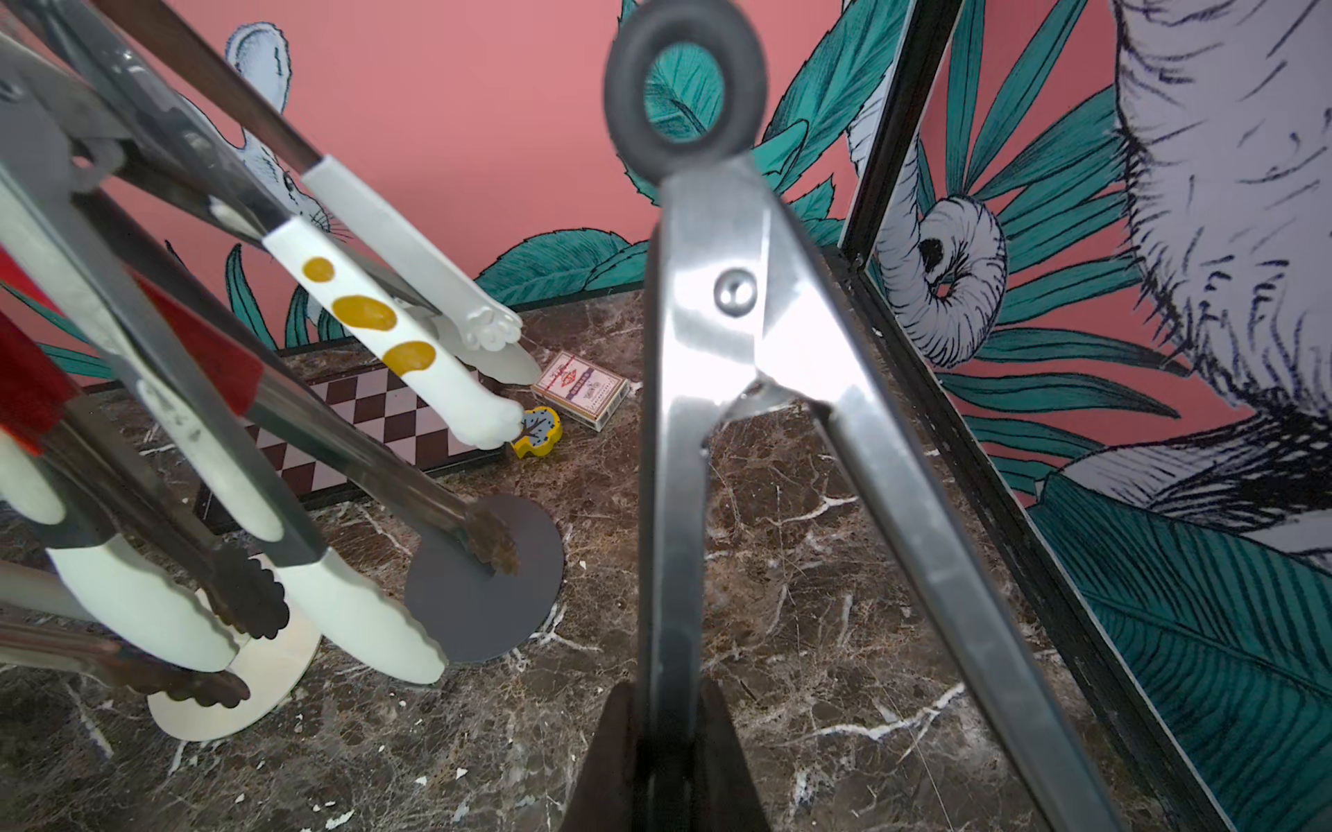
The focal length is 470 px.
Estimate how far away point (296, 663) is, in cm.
38.6
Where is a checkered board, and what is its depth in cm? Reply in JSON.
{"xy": [368, 394], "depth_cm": 49.7}
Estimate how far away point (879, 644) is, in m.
0.377
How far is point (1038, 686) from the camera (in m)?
0.064
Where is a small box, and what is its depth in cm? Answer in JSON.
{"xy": [585, 391], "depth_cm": 50.0}
